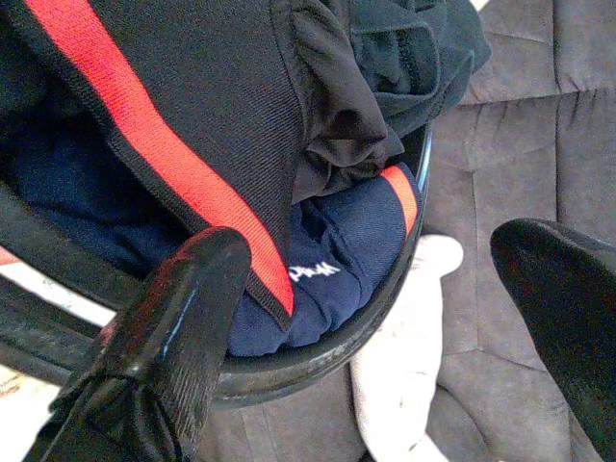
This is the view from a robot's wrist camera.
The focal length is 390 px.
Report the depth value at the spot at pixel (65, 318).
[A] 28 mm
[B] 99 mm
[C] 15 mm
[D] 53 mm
B

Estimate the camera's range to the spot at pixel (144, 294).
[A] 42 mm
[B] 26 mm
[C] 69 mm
C

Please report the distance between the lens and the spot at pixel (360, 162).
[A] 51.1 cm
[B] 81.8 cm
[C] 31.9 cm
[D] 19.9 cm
D

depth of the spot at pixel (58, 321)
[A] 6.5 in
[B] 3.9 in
B

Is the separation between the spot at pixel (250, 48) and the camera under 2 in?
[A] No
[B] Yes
A

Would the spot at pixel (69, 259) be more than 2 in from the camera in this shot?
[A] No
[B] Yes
B

